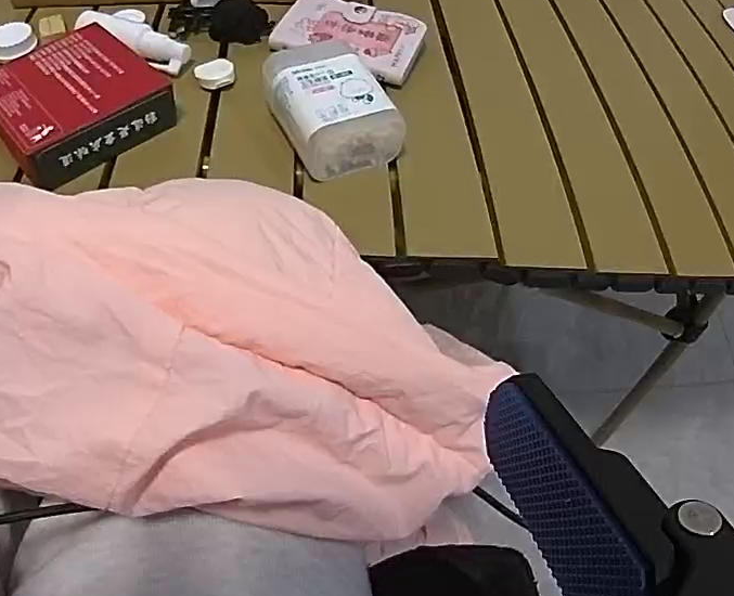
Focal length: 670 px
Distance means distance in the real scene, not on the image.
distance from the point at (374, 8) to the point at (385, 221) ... 239 mm.
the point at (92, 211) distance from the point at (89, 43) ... 211 mm.
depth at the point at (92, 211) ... 254 mm.
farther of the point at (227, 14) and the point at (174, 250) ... The point at (227, 14).
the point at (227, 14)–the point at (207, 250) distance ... 276 mm.
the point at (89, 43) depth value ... 397 mm.
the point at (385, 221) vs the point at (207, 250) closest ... The point at (207, 250).
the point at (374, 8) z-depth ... 519 mm.
